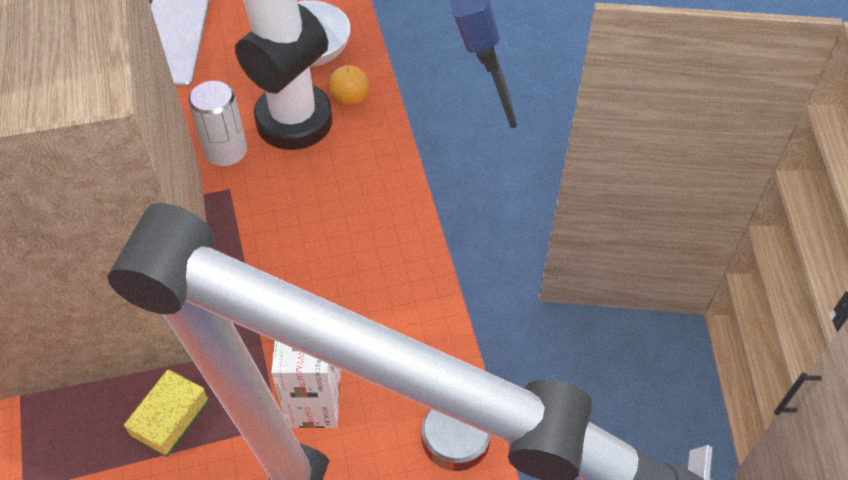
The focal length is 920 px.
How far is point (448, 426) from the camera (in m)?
1.110
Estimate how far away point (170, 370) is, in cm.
115.4
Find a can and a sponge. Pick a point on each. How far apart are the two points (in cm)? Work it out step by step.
Can: at (453, 442), depth ≈ 109.8 cm
Sponge: at (166, 413), depth ≈ 111.8 cm
Offset across the image ≈ 35.0 cm
Depth offset = 111.8 - 109.8 = 2.0 cm
Total distance = √(offset across the image² + depth offset²) = √(35.0² + 2.0²) = 35.1 cm
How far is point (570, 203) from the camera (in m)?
1.802
